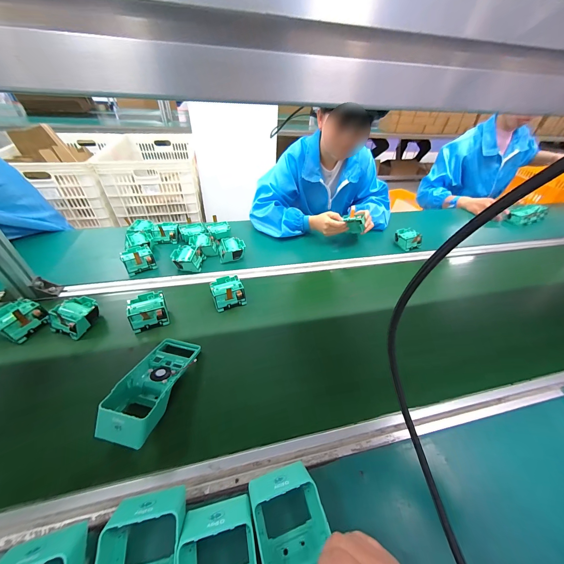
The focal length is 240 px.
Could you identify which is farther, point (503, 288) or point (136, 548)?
point (503, 288)

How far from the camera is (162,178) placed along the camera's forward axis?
1262mm

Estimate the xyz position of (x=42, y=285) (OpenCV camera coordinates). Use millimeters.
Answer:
(-584, 9, 593)

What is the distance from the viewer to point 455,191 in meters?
1.23

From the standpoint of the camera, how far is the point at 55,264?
2.486 feet

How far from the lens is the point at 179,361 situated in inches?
18.51

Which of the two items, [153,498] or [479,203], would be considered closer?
[153,498]

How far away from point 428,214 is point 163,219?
55.17 inches

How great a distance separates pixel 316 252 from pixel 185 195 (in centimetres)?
92.8

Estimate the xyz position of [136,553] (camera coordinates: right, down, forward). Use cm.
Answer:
(-17.4, 32.5, 29.2)

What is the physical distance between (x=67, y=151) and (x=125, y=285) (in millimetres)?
1326

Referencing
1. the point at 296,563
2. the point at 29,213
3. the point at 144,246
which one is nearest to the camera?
the point at 296,563

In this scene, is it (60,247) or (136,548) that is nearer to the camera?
(136,548)

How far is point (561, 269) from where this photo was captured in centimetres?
108.5

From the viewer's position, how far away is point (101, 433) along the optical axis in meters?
0.36

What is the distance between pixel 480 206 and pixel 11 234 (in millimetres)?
1677

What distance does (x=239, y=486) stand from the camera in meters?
0.34

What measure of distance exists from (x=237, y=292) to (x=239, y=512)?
0.40m

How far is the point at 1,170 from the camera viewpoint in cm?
70.7

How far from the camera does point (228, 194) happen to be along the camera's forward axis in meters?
1.54

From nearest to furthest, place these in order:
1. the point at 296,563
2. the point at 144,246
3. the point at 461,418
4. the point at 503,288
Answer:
1. the point at 296,563
2. the point at 461,418
3. the point at 144,246
4. the point at 503,288

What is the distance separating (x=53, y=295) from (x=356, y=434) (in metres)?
0.75

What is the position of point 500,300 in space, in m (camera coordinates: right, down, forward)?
(1.184, 0.101, 1.324)
